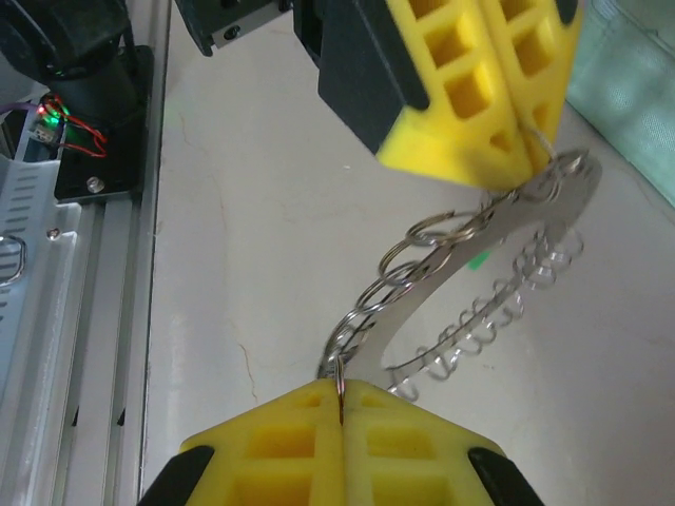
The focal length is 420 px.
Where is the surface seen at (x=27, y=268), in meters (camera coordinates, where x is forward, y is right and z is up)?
(0.313, -0.234, -0.012)

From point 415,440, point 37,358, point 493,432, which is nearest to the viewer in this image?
point 415,440

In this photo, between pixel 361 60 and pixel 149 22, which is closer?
pixel 361 60

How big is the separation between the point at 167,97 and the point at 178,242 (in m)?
0.174

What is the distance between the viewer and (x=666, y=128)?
0.323 m

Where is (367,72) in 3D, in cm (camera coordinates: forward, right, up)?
(9.5, 0.7, 4.2)

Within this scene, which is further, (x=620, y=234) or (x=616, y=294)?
(x=620, y=234)

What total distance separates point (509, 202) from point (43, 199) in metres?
0.374

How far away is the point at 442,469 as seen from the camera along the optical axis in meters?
0.059

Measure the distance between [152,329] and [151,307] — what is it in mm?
18

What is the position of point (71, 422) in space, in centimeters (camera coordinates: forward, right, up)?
(26.1, -16.8, -10.8)

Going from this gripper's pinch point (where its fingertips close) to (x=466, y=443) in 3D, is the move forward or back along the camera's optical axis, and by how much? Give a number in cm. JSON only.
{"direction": "back", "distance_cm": 2.8}

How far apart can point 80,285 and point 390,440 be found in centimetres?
30.7

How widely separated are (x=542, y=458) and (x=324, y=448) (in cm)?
24.5

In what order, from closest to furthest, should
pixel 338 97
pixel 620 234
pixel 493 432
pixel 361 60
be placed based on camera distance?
pixel 361 60, pixel 338 97, pixel 493 432, pixel 620 234

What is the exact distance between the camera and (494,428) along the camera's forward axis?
25.8 cm

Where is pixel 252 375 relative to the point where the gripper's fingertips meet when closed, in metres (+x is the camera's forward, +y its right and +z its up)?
(0.181, -0.056, -0.048)

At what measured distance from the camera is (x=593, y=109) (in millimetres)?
377

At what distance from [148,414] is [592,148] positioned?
0.423 m

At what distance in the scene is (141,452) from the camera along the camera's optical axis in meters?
0.252

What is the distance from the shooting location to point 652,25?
323mm

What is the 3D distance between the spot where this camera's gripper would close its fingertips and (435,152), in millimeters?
63

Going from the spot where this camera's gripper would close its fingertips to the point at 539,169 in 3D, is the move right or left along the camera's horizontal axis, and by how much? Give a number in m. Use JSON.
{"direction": "right", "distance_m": 0.050}

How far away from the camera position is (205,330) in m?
0.290

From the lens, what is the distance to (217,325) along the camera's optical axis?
292 millimetres

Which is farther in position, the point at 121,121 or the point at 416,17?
the point at 121,121

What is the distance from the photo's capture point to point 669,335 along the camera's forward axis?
0.289m
